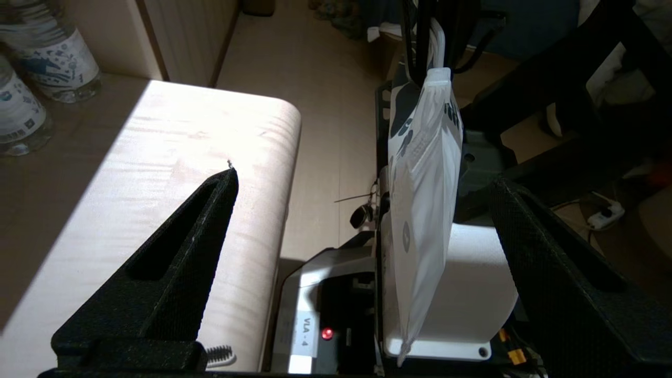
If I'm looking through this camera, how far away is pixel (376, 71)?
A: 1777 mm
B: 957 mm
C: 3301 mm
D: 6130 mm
A: 1777 mm
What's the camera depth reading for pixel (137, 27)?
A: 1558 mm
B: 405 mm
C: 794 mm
B: 405 mm
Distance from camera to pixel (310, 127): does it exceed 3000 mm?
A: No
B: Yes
A: No
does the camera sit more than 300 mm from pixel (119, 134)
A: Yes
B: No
A: Yes
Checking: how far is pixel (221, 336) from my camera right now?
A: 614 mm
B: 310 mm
B: 310 mm
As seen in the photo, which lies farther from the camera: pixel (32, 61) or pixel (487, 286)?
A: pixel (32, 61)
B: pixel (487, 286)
A: pixel (32, 61)
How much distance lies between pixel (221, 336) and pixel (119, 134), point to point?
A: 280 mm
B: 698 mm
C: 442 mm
A: 280 mm
